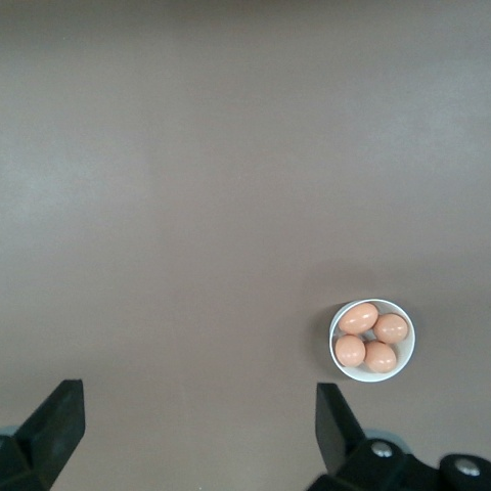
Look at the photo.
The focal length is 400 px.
**Question:** What's the distance between the gripper's fingertips and the brown egg at [360, 317]? Report lengths in inches. Digits only.
**Answer:** 16.7

